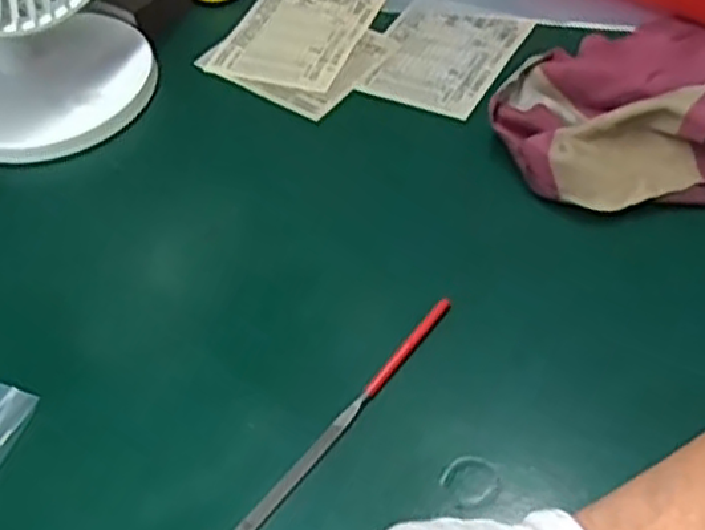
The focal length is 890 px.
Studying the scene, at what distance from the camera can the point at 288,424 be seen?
0.415 m

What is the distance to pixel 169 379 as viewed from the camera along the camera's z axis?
44.3 centimetres

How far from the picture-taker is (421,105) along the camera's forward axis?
1.850 ft

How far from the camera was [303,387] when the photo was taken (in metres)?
0.432

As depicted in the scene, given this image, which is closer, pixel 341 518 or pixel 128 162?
pixel 341 518

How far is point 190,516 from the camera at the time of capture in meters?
0.388

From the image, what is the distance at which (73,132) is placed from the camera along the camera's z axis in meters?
0.564

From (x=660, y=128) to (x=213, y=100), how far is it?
284mm

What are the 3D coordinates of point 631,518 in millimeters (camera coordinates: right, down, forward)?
(91, 83, 283)

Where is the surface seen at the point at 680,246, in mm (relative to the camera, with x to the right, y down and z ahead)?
(170, -10, 454)

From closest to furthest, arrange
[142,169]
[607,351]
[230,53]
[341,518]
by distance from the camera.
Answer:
[341,518]
[607,351]
[142,169]
[230,53]

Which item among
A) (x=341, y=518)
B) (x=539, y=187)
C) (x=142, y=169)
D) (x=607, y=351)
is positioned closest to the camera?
(x=341, y=518)

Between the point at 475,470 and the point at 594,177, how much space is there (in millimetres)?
177

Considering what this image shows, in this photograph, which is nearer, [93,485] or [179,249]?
[93,485]

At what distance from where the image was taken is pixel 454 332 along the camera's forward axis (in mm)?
440

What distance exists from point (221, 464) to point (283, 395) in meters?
0.046

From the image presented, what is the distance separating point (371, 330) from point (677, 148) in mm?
190

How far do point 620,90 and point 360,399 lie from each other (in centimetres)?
23.6

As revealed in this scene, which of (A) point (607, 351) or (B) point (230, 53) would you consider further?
(B) point (230, 53)

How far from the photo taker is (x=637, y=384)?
16.16 inches

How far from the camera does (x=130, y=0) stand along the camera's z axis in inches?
25.07

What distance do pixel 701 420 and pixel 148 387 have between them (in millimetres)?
264

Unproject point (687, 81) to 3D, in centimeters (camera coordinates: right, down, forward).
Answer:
(18.4, -10.1, 48.7)
